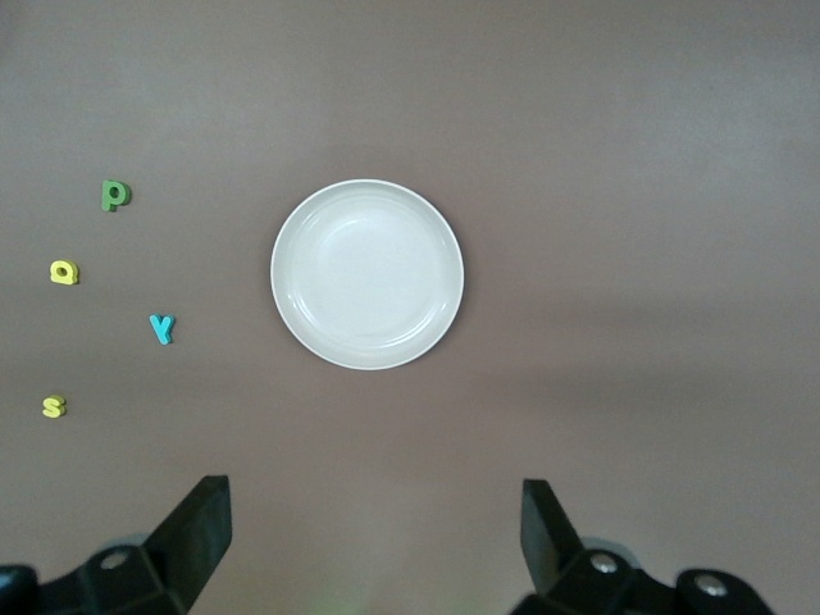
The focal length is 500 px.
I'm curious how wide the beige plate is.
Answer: Roughly 19.9 cm
